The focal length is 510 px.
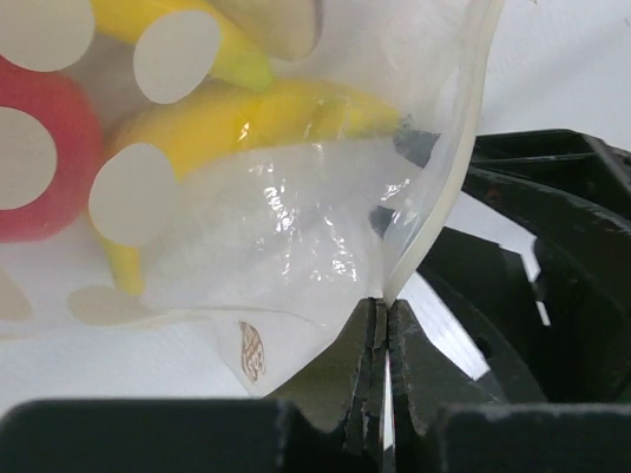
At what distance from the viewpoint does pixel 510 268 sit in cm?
22.0

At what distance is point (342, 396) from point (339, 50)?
9.38 inches

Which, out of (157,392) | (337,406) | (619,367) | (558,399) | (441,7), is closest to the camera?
(337,406)

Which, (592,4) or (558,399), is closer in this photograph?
(558,399)

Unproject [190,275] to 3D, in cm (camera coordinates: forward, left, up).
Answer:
(30.1, 6.7, -2.2)

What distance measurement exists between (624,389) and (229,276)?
21.8cm

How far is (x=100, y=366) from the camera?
0.297 m

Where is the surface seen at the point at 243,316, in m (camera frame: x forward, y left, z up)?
(0.323, 0.041, -0.049)

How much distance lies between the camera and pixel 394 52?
284 millimetres

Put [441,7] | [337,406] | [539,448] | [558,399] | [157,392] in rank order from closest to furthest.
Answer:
[539,448] < [337,406] < [558,399] < [441,7] < [157,392]

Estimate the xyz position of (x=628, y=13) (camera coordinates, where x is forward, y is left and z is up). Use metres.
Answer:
(0.306, -0.202, 0.145)

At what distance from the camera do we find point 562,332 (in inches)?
7.47

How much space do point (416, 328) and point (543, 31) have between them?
0.261 meters

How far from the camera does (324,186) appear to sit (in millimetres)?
299

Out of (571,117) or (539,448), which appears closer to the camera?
(539,448)

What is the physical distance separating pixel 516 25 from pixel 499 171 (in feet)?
0.459

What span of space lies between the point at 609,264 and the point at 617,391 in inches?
1.60

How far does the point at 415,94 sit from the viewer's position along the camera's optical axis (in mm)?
289

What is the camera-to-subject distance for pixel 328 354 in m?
0.101

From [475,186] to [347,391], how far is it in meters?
0.138

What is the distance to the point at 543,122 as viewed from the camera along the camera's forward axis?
317 millimetres

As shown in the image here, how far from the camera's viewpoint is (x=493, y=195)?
0.192 metres
